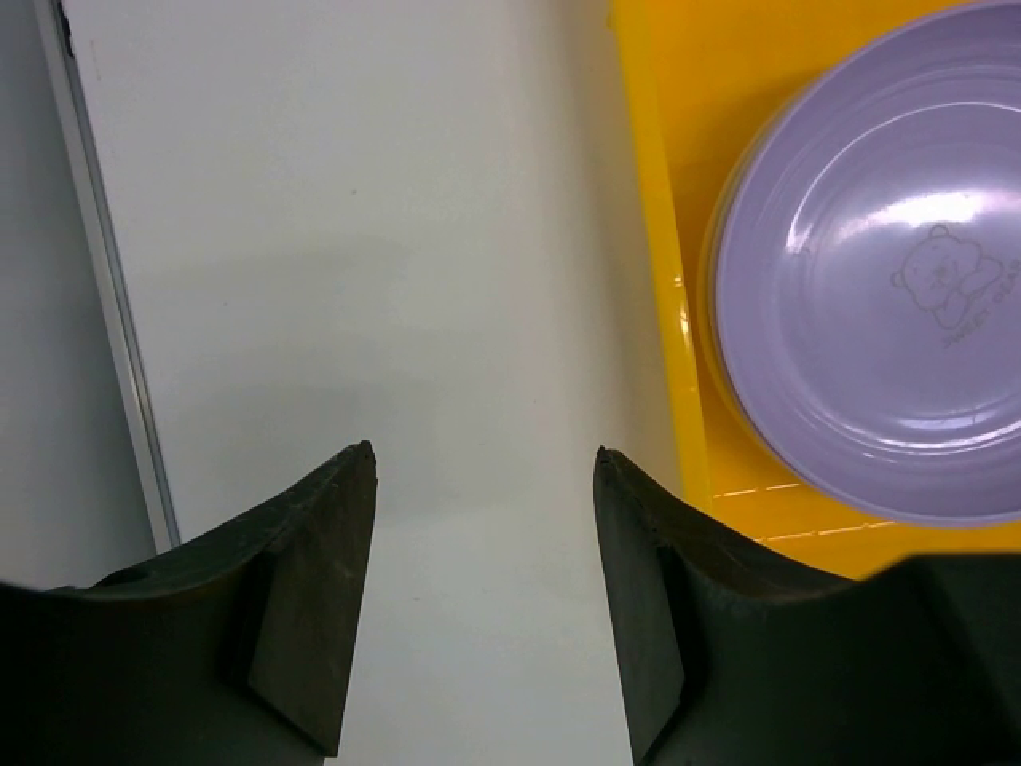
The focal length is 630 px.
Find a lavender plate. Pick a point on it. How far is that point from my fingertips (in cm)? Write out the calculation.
Where the fingertips would meet: at (488, 461), depth ≈ 14.9 cm
Lavender plate: at (894, 304), depth ≈ 25.2 cm
Ahead = object depth − fingertip depth = 25.2 − 14.9 = 10.3 cm
Right of the fingertips ≈ 16.0 cm
Down from the fingertips ≈ -5.1 cm
Distance = √(ahead² + right² + down²) = √(10.3² + 16.0² + (-5.1)²) = 19.7 cm
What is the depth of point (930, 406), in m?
0.26
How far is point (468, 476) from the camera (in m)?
0.33
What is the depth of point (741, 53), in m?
0.29
